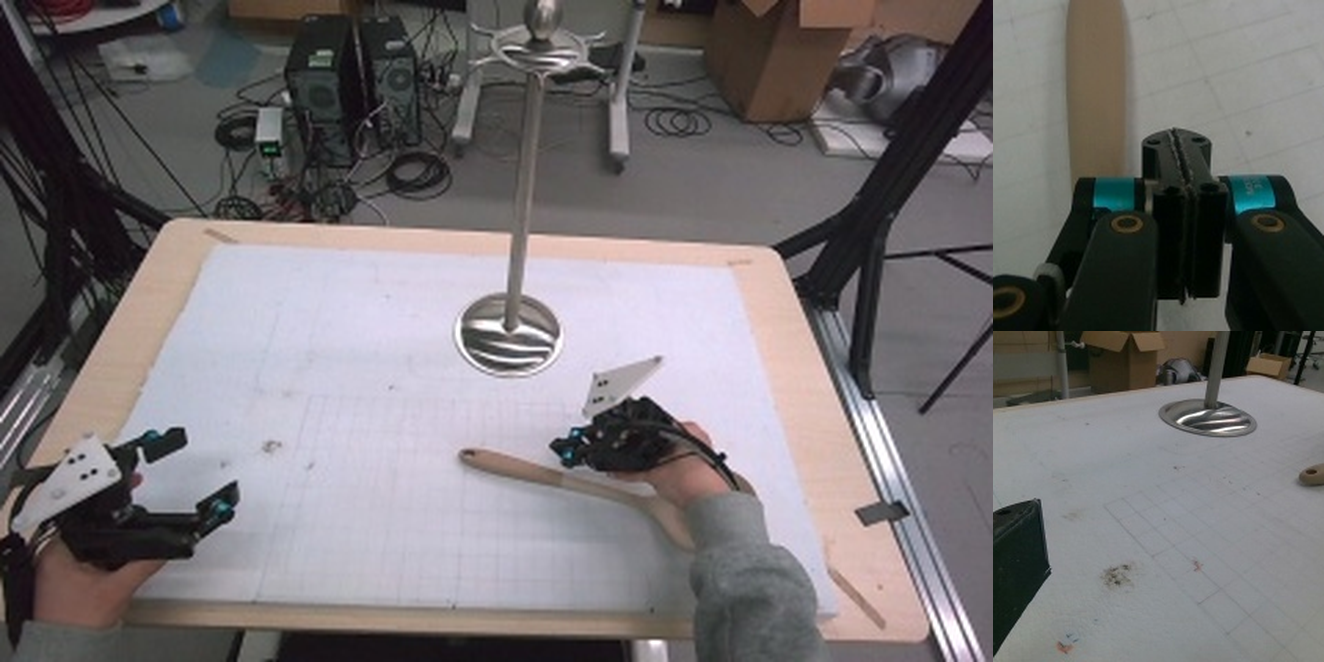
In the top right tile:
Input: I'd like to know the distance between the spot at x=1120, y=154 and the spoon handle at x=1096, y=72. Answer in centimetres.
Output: 3.4 centimetres
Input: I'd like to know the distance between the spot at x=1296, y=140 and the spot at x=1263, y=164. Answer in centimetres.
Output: 1.6 centimetres
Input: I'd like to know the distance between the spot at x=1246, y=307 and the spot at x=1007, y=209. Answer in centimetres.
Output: 9.4 centimetres
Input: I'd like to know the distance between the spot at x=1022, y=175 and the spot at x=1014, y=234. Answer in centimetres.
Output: 2.2 centimetres
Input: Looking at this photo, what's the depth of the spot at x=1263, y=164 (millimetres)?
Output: 140 millimetres
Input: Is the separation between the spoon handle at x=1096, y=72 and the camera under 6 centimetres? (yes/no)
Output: no
